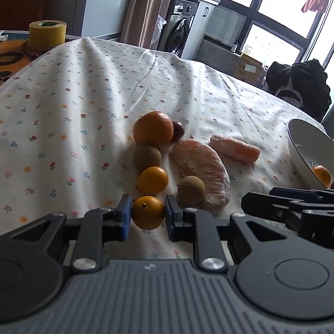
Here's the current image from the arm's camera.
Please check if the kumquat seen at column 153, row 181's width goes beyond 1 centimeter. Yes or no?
Yes.
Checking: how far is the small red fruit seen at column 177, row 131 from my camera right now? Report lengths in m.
Approximately 0.249 meters.
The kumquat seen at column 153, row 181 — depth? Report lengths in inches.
Approximately 7.4 inches.
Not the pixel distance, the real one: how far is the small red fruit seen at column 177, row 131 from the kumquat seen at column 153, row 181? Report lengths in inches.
Approximately 3.3 inches.
